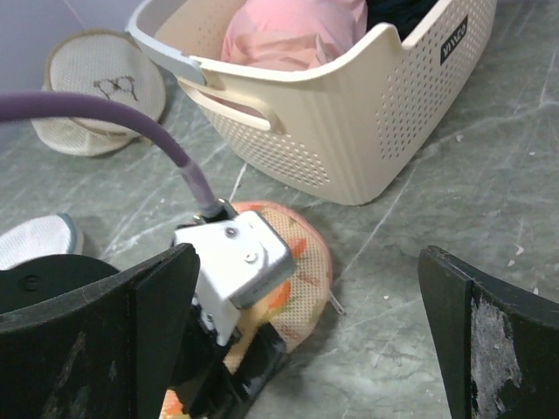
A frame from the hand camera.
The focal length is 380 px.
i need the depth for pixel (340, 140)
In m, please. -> 0.307 m
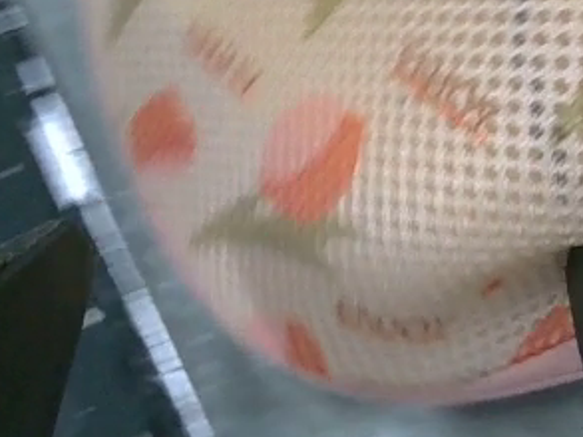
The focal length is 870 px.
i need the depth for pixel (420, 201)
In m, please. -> 0.139 m
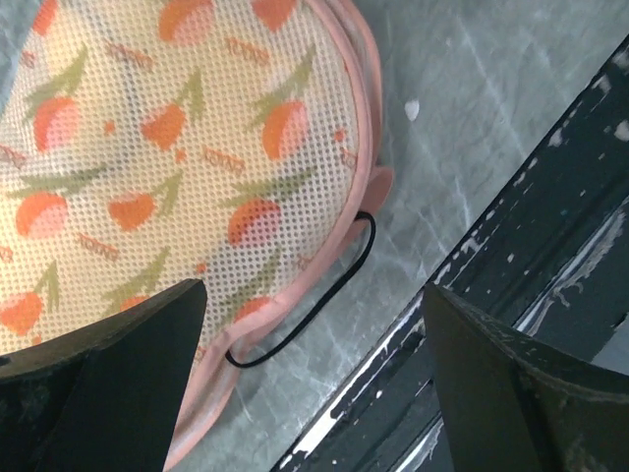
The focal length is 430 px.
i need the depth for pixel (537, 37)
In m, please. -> 0.240 m
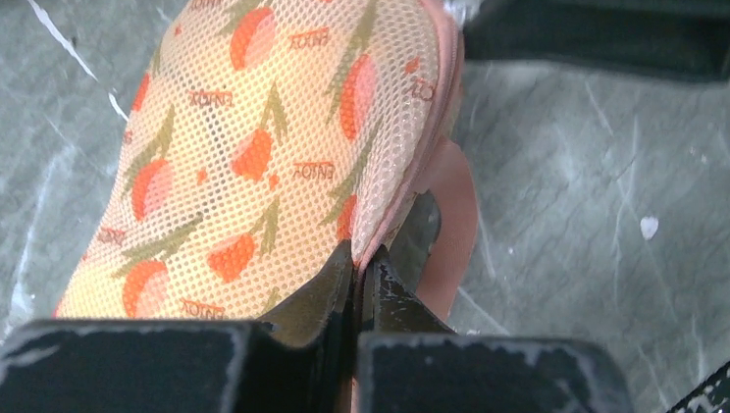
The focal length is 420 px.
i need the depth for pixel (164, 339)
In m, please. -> 0.034 m
